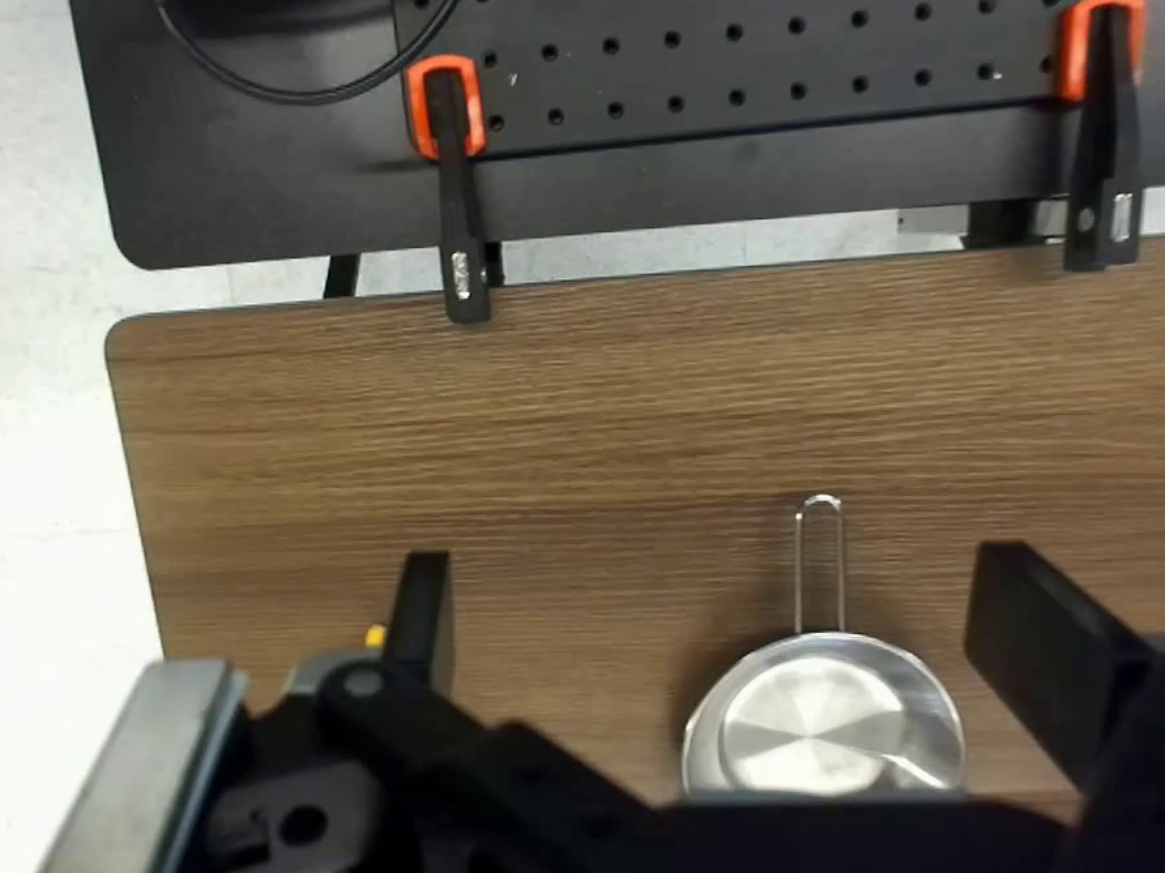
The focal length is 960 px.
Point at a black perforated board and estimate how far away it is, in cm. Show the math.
Position in the image: (610, 73)
Endpoints: (479, 78), (1054, 78)
Size in pixels = 1054 - 479 = 575 px
Actual size ≈ 23.4 cm
Depth = focal length × actual size / size in pixels = 960 × 23.4 / 575 = 39.1 cm
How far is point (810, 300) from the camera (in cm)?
43.0
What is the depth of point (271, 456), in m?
0.461
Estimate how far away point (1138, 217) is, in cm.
37.0
